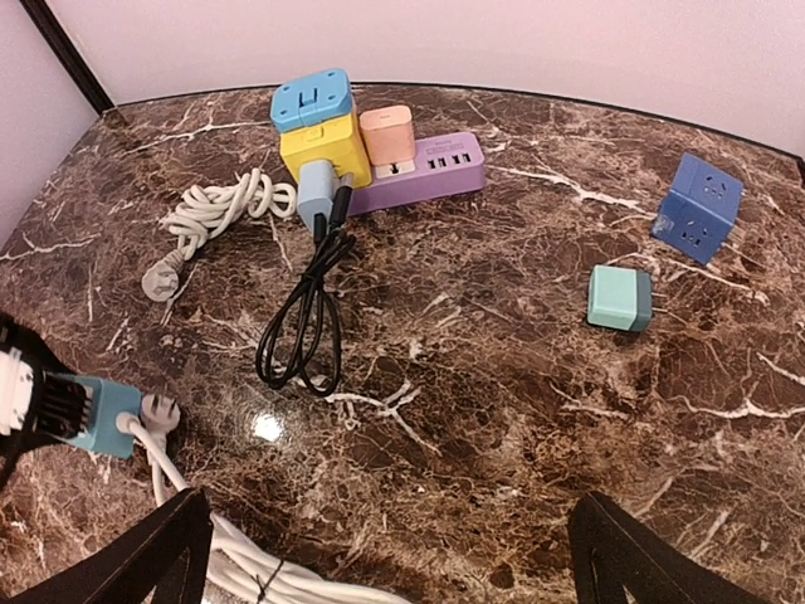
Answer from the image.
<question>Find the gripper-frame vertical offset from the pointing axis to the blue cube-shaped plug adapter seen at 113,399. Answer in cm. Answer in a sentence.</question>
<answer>The gripper's vertical error to the blue cube-shaped plug adapter seen at 113,399, expressed in its own frame, is 7 centimetres down.</answer>
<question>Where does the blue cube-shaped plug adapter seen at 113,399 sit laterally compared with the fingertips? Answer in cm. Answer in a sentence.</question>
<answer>With respect to the gripper tips, the lateral displacement of the blue cube-shaped plug adapter seen at 113,399 is 17 centimetres to the left.</answer>
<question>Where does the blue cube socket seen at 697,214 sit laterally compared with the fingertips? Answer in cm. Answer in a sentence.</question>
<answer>With respect to the gripper tips, the lateral displacement of the blue cube socket seen at 697,214 is 23 centimetres to the right.</answer>
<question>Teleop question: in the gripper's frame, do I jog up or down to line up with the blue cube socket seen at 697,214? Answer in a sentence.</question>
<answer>In the gripper frame, pointing straight at the blue cube socket seen at 697,214 requires the gripper to move up.</answer>
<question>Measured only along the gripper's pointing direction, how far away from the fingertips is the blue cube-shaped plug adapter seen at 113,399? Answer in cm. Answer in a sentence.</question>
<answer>Along where the gripper points, the separation between its tips and the blue cube-shaped plug adapter seen at 113,399 is 12 centimetres.</answer>
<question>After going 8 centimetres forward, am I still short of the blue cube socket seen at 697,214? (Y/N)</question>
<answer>Y</answer>
